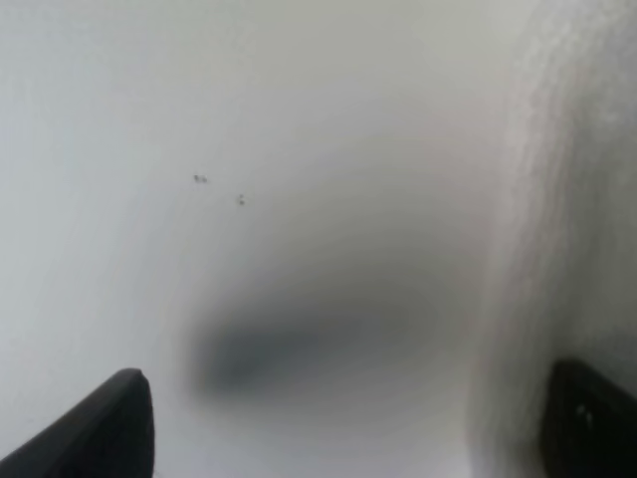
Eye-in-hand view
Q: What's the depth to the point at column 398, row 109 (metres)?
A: Around 0.118 m.
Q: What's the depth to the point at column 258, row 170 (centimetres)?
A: Around 12.2 cm.
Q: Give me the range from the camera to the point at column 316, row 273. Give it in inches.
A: Around 5.0 in.
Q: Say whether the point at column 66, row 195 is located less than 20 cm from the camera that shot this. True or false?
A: True.
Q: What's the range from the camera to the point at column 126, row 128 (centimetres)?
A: Around 12.1 cm.
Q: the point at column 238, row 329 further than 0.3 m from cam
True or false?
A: False.
